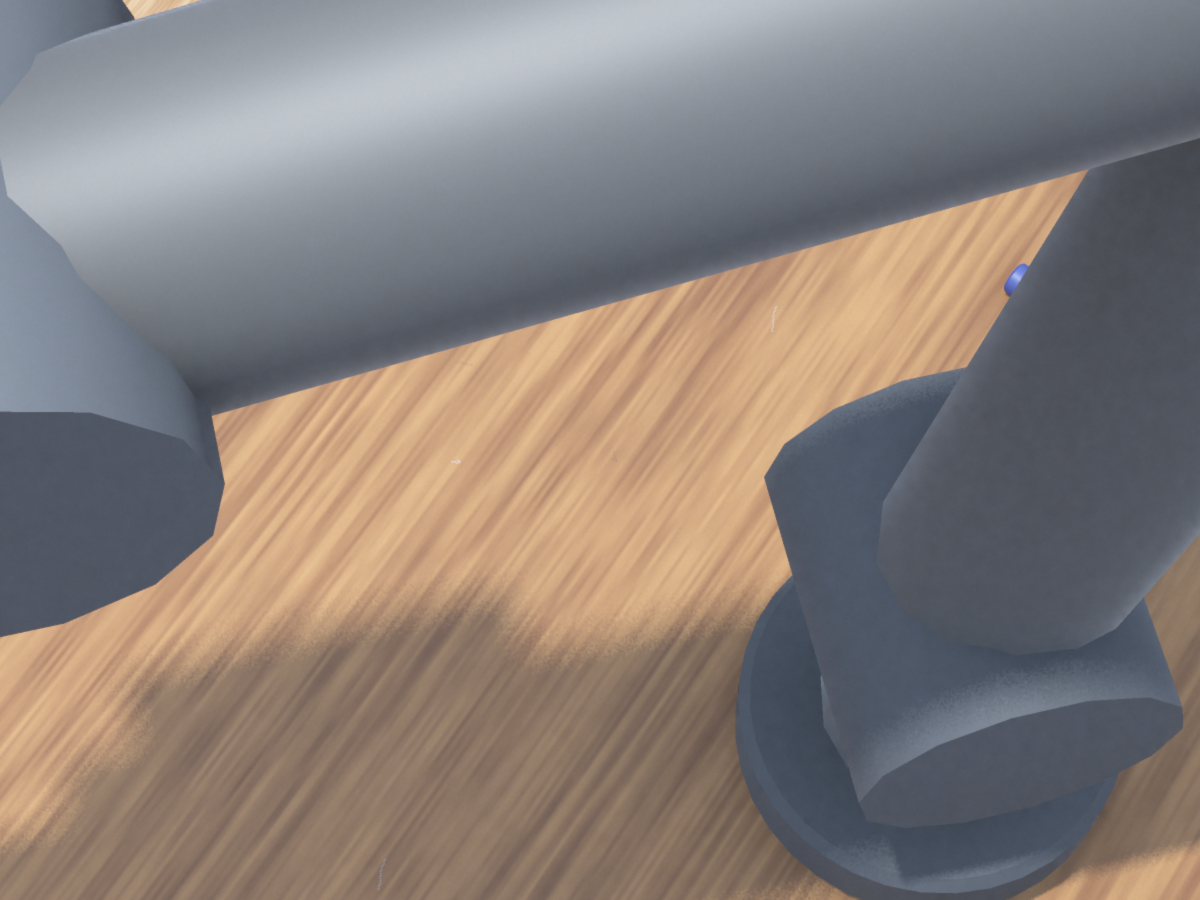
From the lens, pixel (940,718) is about 80cm away.
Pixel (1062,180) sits 109cm from the camera.
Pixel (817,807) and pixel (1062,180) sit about 31cm from each other.
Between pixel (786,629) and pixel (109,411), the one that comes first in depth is pixel (109,411).
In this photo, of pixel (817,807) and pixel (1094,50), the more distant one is pixel (817,807).
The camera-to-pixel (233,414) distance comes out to 104cm.
